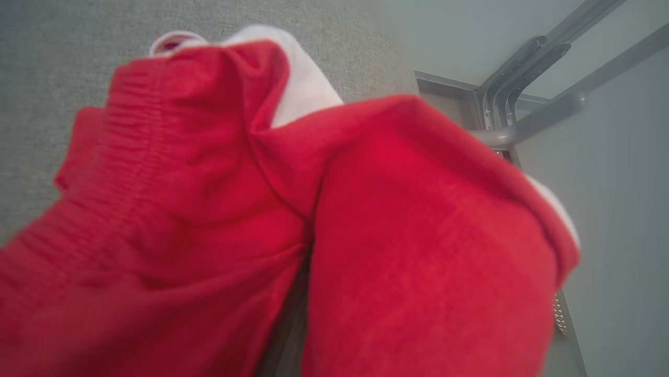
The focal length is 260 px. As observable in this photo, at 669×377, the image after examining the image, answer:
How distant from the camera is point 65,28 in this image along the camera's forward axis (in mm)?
119
